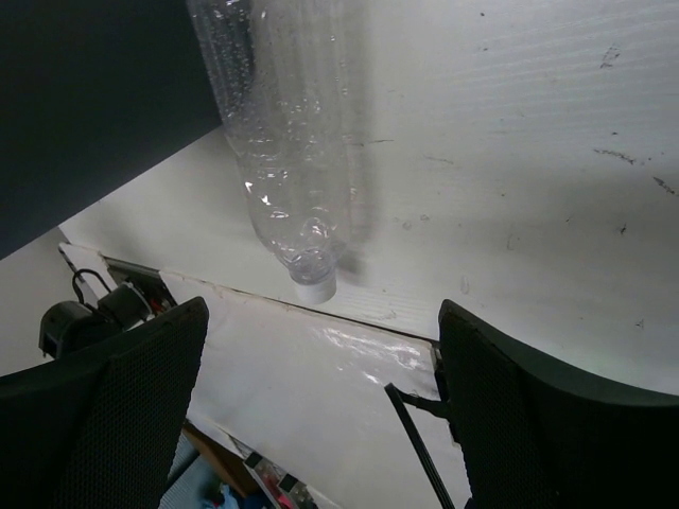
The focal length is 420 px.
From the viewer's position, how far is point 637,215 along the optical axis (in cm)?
17.9

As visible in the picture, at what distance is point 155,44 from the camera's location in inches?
8.05

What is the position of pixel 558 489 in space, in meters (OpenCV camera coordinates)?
(0.037, 0.039, 0.070)

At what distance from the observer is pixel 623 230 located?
0.186 meters

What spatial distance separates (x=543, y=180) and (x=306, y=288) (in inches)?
6.44

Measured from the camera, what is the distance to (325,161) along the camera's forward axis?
248mm

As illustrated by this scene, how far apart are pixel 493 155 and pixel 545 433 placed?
0.157m

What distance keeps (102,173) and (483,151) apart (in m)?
0.188

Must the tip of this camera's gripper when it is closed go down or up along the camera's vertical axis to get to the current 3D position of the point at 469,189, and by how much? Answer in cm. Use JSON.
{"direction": "up", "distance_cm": 5.4}

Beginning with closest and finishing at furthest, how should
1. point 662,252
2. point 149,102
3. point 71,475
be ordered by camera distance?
1. point 71,475
2. point 662,252
3. point 149,102

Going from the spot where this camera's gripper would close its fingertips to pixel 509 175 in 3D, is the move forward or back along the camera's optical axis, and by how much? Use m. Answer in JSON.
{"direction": "forward", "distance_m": 0.053}

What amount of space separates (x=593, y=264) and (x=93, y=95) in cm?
24.8

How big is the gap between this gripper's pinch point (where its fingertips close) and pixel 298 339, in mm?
300

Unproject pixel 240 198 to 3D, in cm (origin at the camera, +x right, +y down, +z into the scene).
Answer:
(-8.5, -5.3, 35.5)

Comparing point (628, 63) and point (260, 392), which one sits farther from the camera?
point (260, 392)

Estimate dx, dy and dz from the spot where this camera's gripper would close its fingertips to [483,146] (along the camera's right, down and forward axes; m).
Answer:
(0.076, -0.072, 0.052)

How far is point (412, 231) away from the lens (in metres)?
0.261

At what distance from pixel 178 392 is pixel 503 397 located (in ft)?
0.292

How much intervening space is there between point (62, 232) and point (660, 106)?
3.170 ft

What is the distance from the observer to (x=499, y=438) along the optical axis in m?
0.092

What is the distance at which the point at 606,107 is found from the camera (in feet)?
0.533

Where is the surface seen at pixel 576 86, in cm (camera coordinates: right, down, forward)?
(9.4, -7.0, 16.4)

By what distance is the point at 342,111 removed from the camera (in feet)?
0.781

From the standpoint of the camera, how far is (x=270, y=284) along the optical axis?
413 millimetres

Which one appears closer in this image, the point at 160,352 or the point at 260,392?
the point at 160,352

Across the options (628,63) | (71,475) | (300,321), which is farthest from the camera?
(300,321)

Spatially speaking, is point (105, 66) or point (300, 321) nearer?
point (105, 66)
